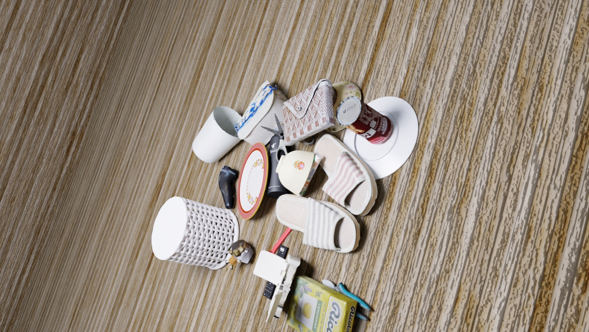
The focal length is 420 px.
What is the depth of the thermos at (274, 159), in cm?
119.3
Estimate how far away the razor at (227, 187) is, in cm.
134.1
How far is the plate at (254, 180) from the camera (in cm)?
124.2
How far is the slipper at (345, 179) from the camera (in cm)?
101.8
